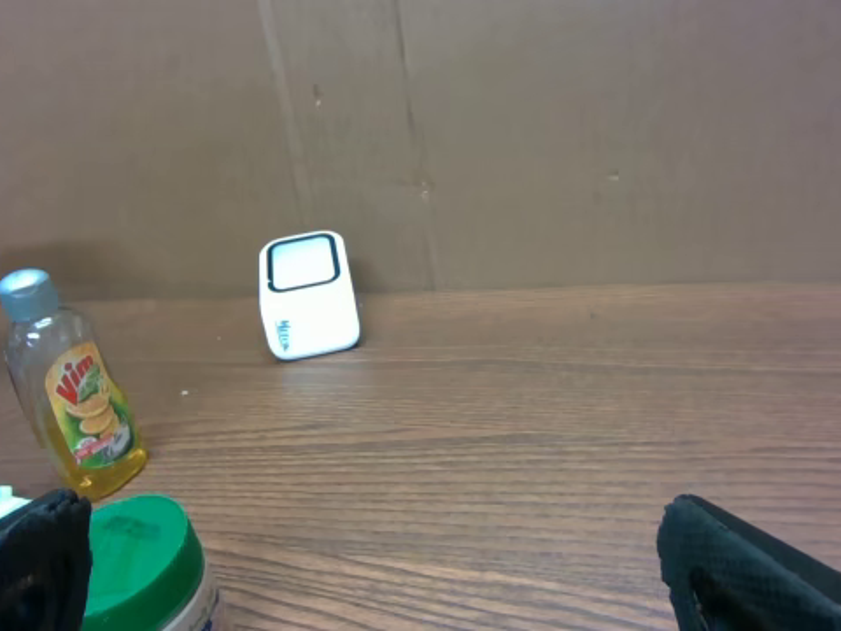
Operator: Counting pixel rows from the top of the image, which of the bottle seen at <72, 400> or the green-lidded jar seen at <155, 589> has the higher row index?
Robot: The green-lidded jar
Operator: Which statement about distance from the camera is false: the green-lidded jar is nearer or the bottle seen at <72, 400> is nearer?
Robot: The bottle is nearer
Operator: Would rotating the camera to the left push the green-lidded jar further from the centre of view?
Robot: No
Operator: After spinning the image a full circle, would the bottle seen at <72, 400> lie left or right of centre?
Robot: Left
